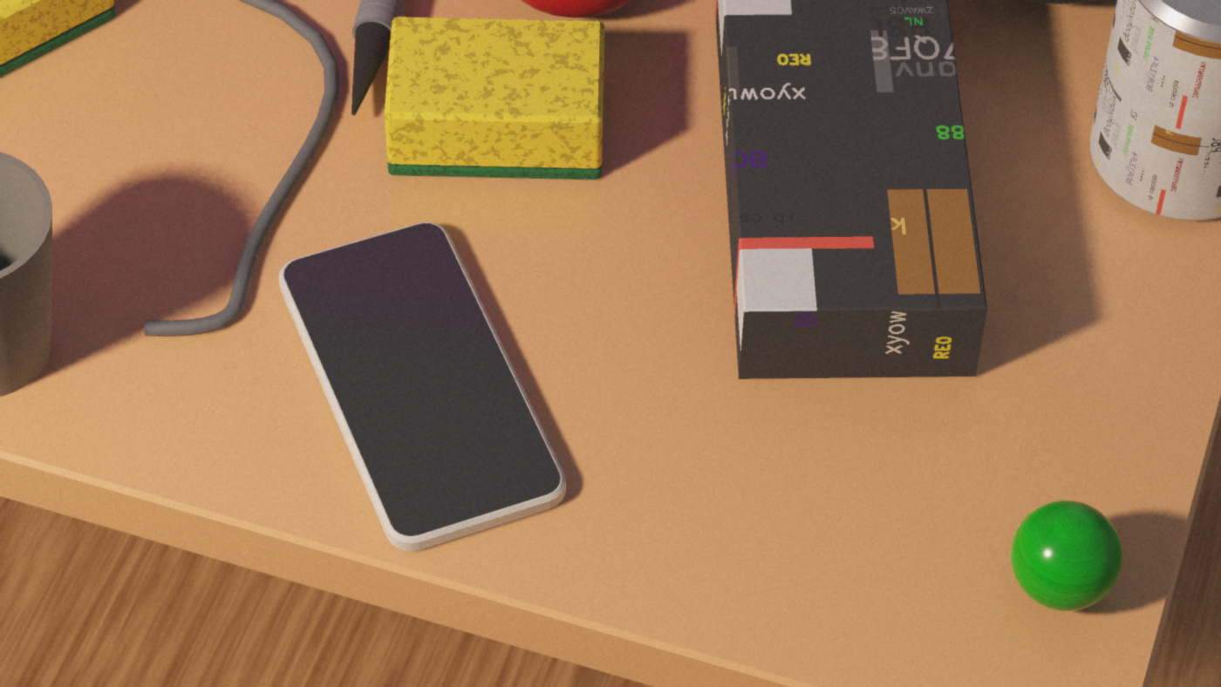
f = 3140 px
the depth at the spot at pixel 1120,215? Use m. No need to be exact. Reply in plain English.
The spot at pixel 1120,215 has a depth from the camera of 1.3 metres.
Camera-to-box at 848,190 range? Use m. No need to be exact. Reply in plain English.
The range from the camera to the box at 848,190 is 1.2 metres.
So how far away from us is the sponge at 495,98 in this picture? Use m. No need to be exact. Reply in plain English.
The sponge at 495,98 has a depth from the camera of 1.2 metres.
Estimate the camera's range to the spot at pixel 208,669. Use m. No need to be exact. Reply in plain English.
The range from the camera to the spot at pixel 208,669 is 1.9 metres.
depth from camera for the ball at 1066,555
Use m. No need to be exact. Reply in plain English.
The estimated depth of the ball at 1066,555 from the camera is 1.1 metres.
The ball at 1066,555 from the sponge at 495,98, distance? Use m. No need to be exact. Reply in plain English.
Going straight from the ball at 1066,555 to the sponge at 495,98 covers 0.3 metres.
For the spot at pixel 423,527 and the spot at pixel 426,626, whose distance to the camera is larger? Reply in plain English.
Checking the spot at pixel 423,527 against the spot at pixel 426,626, the farther from the camera turns out to be the spot at pixel 426,626.
